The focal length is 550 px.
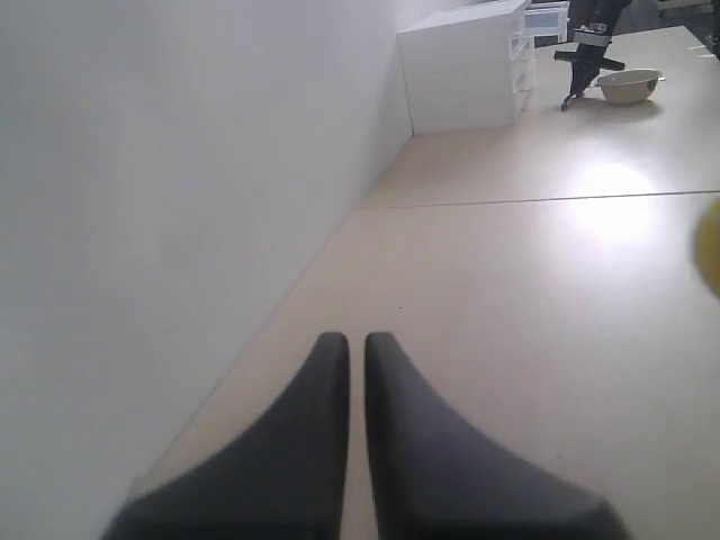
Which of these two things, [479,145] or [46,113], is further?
[479,145]

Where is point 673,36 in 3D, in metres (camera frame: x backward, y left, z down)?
(-1.653, -0.932, -0.616)

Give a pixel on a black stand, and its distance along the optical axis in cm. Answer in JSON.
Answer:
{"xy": [582, 55], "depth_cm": 126.7}

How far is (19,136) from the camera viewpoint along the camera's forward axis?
370mm

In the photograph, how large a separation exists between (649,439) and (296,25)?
0.629m

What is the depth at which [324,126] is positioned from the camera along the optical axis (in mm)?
838

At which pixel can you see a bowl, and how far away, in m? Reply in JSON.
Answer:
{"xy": [628, 84], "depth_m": 1.185}

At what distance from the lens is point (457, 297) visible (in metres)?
0.666

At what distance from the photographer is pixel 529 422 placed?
18.70 inches

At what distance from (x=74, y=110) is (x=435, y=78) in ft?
3.156

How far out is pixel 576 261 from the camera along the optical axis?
686mm

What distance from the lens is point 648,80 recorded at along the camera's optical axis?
1.180 m

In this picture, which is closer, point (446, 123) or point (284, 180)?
point (284, 180)

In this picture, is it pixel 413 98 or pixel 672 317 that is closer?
pixel 672 317

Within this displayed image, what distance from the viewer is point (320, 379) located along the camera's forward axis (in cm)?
9.1

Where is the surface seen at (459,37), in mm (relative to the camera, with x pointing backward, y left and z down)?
(-1191, -217, -444)

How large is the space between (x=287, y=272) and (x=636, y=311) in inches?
16.32

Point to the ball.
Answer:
(711,249)

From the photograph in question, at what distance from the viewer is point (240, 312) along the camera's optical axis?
63.0 cm

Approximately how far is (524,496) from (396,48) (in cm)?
122.2
